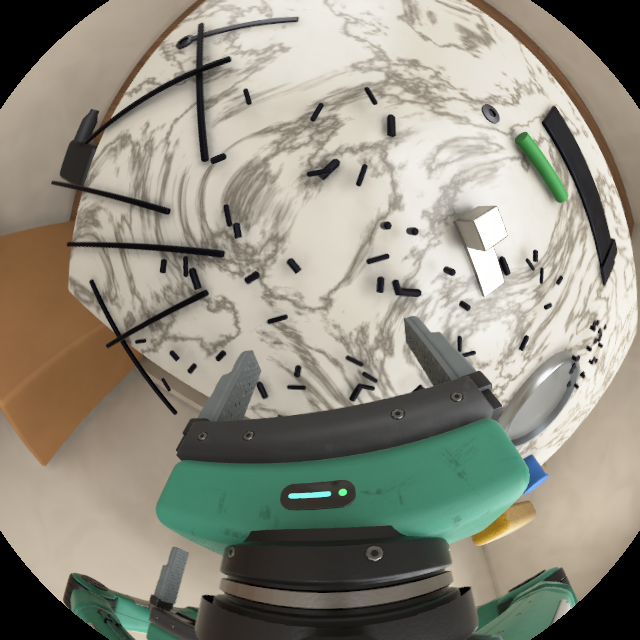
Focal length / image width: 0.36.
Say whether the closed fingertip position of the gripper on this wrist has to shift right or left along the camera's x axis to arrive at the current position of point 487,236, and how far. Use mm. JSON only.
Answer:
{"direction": "right", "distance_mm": 200}

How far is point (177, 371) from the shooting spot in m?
0.369

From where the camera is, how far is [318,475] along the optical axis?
5.1cm

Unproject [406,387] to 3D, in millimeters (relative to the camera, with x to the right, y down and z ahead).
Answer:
(150, 117, 370)

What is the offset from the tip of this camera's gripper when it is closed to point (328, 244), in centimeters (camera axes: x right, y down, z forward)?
(0.4, -11.5, 12.0)

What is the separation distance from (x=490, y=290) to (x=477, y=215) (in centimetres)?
13.3

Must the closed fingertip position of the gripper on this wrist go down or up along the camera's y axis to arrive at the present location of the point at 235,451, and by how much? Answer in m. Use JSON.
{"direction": "down", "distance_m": 0.024}

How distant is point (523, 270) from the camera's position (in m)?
0.282

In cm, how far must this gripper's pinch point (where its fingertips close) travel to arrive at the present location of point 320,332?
16.8

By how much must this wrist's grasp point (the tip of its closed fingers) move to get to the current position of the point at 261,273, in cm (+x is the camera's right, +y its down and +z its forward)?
(-8.5, -8.1, 13.5)

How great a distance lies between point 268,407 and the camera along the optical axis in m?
0.391

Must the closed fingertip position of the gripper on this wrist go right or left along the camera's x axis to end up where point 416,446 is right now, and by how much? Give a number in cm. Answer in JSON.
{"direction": "right", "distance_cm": 1.9}

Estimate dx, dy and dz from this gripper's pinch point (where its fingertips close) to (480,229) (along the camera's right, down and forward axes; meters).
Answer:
(0.187, -0.128, 0.053)

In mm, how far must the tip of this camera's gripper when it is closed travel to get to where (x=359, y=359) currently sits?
196

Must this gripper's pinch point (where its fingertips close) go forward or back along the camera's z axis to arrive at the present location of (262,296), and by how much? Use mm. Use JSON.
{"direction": "forward", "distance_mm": 148}

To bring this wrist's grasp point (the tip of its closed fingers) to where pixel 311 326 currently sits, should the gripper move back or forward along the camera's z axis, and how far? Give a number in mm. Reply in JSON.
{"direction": "forward", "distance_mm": 164}

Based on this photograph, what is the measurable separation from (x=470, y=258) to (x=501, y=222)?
7.5 cm

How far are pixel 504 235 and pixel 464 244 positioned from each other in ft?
0.206

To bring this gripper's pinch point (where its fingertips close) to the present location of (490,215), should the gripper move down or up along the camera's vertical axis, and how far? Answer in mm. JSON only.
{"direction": "up", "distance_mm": 147}

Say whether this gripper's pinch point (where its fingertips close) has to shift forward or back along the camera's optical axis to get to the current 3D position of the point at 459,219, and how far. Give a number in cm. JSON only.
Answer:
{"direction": "forward", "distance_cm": 8.1}
